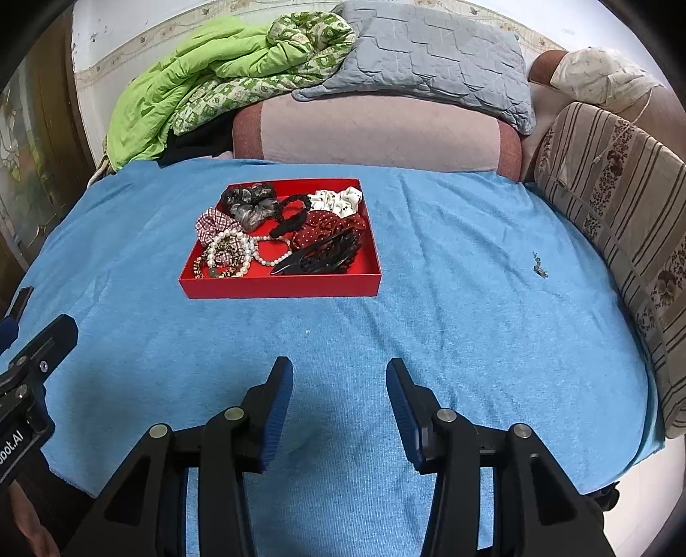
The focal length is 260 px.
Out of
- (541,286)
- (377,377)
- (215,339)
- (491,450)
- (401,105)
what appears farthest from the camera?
(401,105)

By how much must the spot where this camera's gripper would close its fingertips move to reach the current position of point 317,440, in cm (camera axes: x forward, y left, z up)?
(6.6, 1.9, -8.4)

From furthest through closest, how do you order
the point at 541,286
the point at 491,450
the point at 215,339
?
the point at 541,286 > the point at 215,339 > the point at 491,450

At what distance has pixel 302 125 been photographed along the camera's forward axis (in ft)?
1.76

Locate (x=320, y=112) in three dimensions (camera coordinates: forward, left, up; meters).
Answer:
(0.523, 0.044, 0.440)

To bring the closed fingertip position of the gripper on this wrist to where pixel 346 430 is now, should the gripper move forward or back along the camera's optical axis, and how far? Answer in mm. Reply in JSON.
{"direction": "forward", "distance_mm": 72}

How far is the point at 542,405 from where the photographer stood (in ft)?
0.66

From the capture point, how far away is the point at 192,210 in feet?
1.39

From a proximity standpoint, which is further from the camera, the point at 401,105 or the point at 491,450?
the point at 401,105

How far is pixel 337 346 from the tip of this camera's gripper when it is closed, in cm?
13.0

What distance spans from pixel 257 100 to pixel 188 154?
0.828 feet

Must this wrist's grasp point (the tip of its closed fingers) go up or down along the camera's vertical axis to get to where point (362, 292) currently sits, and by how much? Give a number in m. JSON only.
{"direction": "up", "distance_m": 0.040}

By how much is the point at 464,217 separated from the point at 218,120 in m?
0.66

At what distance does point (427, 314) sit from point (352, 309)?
8.6cm

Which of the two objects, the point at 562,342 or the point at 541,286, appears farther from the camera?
the point at 541,286

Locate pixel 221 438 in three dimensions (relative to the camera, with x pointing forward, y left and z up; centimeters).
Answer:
(6.1, 3.3, -4.0)

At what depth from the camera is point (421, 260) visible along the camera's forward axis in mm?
347

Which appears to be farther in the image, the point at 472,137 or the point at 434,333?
the point at 472,137

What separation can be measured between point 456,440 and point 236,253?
12.43 inches

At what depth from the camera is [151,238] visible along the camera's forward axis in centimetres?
36.8

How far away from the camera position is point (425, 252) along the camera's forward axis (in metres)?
0.36

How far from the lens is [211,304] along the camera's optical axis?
0.944 ft

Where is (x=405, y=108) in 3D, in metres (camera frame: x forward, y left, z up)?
(0.513, -0.164, 0.461)

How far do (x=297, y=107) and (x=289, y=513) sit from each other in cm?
73.1

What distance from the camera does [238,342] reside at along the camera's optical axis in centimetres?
25.6

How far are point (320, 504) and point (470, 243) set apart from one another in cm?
39.6

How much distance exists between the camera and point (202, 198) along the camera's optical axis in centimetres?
45.4
